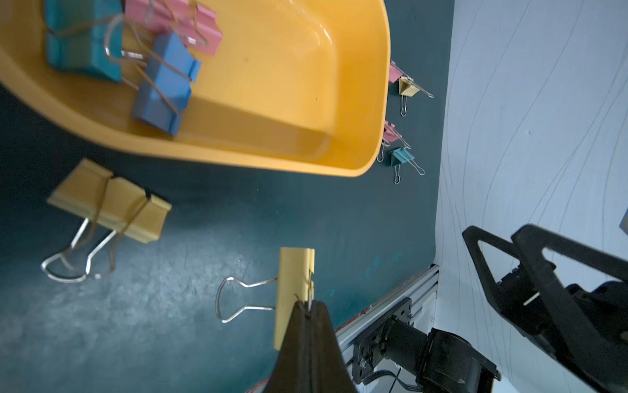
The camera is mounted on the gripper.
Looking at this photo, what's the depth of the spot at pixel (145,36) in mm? Estimated at 129 millimeters.
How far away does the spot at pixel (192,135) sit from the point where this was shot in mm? About 159 millimeters.
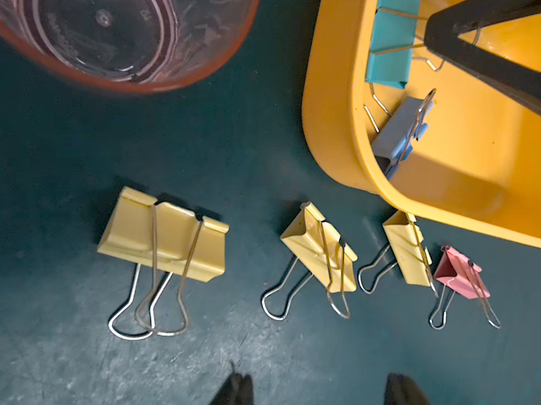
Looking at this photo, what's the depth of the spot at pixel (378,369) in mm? Estimated at 250 millimeters.
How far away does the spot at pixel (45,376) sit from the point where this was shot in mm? About 165 millimeters.
